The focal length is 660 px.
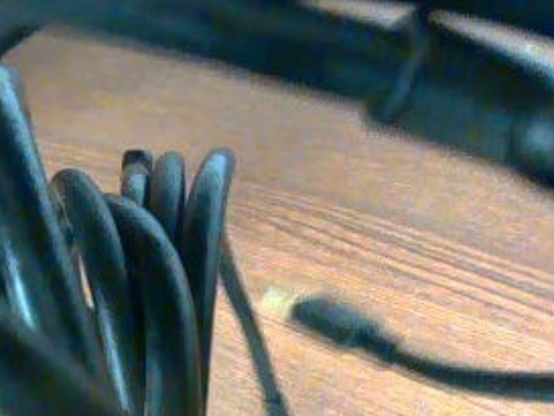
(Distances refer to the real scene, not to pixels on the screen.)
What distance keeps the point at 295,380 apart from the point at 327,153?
19.4 cm

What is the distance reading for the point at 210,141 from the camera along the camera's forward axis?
1.987ft

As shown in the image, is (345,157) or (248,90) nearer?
(345,157)

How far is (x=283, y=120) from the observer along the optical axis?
0.595 m

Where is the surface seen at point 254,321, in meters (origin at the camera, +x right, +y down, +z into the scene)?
(-0.018, 0.087, 0.505)

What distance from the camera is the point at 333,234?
20.68 inches

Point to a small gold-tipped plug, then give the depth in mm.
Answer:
(321, 317), 491 mm

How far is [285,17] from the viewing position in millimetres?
64

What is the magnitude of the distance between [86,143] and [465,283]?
0.384 metres

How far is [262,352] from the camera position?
491 mm

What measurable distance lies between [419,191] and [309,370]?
162 millimetres

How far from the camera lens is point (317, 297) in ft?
1.645

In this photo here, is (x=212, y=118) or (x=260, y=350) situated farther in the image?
(x=212, y=118)

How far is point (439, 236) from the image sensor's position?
502 mm

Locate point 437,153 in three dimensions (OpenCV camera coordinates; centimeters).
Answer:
(12.5, -4.3, 53.8)

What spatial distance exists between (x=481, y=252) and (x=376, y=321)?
9.0cm

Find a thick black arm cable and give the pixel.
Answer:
[540,114]

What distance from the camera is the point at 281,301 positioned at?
19.97 inches

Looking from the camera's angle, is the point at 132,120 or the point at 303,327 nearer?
the point at 303,327
